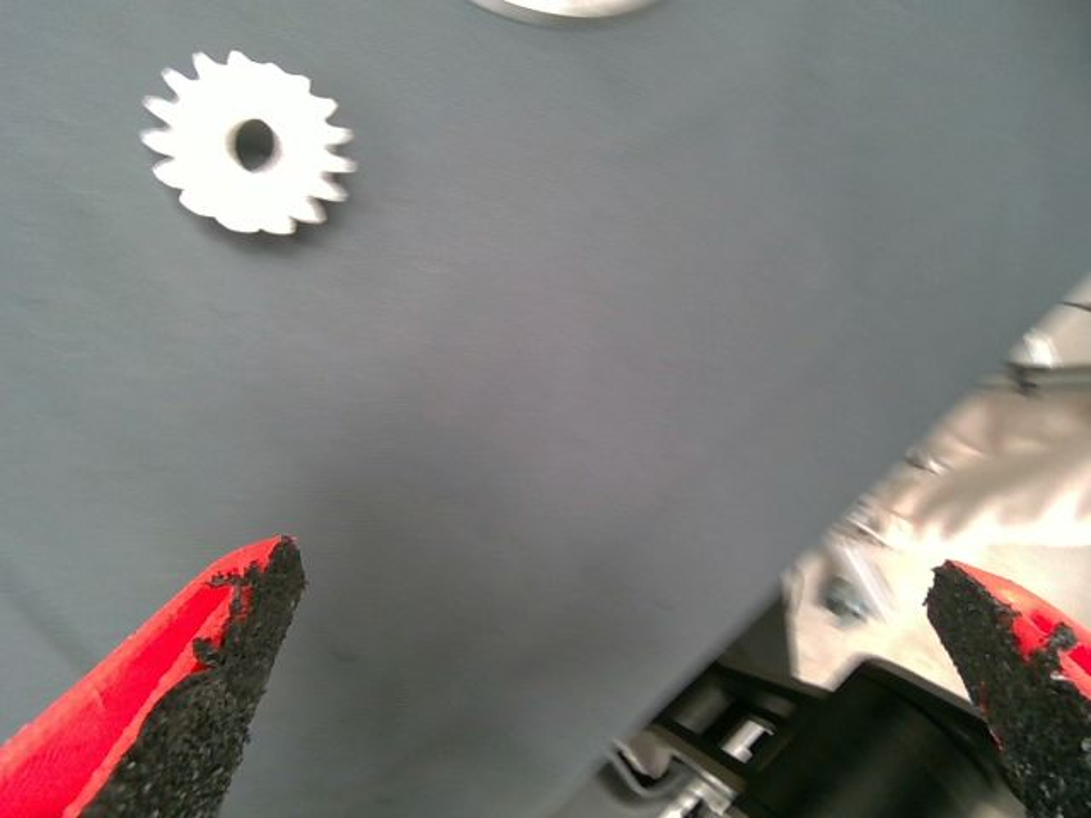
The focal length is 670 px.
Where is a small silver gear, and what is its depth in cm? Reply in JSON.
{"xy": [236, 94], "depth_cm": 15.8}
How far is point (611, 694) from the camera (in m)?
0.224
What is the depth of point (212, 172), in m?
0.156
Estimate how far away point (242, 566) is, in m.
0.084
